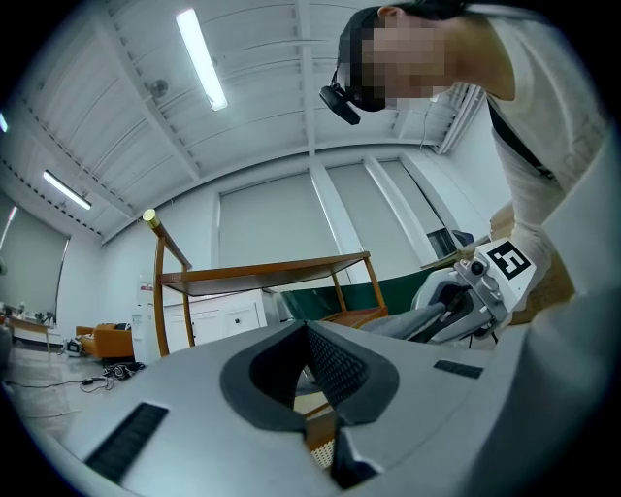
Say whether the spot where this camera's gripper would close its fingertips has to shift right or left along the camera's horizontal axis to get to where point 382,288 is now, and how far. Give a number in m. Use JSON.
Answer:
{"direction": "right", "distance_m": 0.449}

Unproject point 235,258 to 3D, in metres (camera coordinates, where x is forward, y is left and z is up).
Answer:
(1.868, 1.008, -0.121)

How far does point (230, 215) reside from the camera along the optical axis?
2.146 metres

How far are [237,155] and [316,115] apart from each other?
4.720 feet

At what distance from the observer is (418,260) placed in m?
1.750

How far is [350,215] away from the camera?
204.3 centimetres

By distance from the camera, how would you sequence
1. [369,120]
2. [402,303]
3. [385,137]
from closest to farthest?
[402,303] → [369,120] → [385,137]

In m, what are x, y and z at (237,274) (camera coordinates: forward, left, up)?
(0.314, 0.165, -0.056)

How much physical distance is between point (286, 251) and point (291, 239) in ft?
0.618

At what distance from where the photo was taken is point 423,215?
204.7 centimetres

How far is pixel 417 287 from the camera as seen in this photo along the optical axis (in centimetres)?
89.4

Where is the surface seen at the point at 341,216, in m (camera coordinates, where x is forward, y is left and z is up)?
(1.853, -0.413, 0.428)

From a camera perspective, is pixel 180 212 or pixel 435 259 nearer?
pixel 435 259

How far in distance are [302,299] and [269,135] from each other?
2427mm

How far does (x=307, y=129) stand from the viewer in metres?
1.879

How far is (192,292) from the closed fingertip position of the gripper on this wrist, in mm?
492

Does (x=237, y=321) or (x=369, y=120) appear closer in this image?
(x=237, y=321)

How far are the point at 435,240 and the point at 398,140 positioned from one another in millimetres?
2038

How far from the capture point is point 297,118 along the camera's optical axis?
178.9 cm

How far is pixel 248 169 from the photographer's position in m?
2.222

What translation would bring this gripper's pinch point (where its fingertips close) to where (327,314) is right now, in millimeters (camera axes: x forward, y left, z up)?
(736, -103, -346)

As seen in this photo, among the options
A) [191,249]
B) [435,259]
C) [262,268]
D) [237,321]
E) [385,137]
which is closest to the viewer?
[262,268]

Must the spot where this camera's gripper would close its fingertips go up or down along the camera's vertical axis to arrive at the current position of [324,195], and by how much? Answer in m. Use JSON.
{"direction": "up", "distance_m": 0.824}

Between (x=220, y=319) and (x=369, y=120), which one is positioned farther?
(x=369, y=120)

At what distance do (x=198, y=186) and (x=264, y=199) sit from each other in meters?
1.386

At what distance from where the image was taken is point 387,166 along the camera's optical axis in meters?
2.442

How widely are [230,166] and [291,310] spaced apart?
237.1 cm
